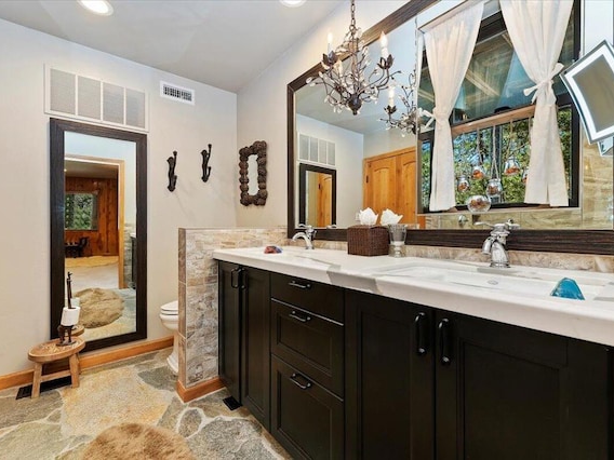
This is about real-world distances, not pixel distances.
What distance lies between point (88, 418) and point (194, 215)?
1.77m

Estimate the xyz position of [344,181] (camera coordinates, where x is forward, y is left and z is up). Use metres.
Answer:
(1.99, -0.25, 0.33)

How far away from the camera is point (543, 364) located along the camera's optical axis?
0.67 m

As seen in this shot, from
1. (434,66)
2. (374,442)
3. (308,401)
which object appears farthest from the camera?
(434,66)

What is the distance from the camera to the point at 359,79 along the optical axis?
64.2 inches

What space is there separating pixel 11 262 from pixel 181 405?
162 cm

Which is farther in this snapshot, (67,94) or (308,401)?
(67,94)

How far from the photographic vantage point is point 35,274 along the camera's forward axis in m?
2.17

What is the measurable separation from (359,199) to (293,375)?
1.10 m

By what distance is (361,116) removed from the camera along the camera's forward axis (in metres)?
1.83

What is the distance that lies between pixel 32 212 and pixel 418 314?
2.73m

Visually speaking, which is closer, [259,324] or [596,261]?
[596,261]

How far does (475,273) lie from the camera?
1197mm

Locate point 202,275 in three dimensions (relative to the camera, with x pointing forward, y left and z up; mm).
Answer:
(1974, 713, -313)

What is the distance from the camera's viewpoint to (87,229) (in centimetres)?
242

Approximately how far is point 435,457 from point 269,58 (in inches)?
113

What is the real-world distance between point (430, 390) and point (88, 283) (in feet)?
8.86

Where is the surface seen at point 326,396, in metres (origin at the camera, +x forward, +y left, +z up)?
(1.17, -0.08, -0.67)

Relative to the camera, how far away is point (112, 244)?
2563 mm

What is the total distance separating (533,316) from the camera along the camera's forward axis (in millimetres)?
658

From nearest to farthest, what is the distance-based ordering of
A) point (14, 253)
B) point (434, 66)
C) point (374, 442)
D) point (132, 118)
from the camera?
1. point (374, 442)
2. point (434, 66)
3. point (14, 253)
4. point (132, 118)

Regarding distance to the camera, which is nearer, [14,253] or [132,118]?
[14,253]

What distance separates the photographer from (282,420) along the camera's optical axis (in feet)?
4.62
